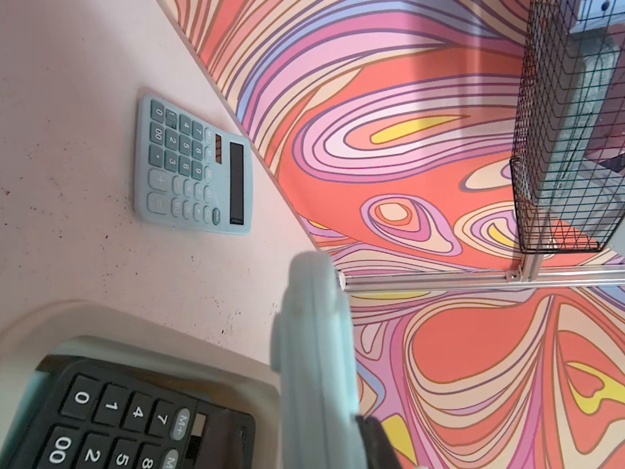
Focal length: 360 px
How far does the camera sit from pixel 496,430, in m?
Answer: 0.712
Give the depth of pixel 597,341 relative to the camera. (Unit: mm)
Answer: 725
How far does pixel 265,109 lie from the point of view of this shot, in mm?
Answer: 549
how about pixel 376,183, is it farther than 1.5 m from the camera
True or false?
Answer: false
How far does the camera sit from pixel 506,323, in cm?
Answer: 80.4
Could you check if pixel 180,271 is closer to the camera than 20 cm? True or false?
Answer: false
